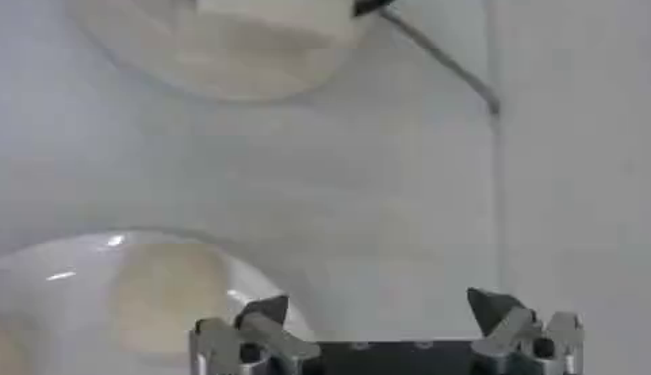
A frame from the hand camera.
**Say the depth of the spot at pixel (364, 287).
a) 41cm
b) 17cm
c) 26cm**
a

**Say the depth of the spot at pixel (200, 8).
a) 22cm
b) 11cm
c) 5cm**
a

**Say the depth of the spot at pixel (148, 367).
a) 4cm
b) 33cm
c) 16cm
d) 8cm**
b

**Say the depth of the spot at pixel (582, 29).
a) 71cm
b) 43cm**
b

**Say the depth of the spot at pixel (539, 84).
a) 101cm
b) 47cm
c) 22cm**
b

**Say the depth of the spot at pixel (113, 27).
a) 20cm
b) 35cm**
b

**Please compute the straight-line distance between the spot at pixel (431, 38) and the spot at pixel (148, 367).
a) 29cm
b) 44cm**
b

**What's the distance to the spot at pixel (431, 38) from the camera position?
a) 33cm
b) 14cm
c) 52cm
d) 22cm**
c

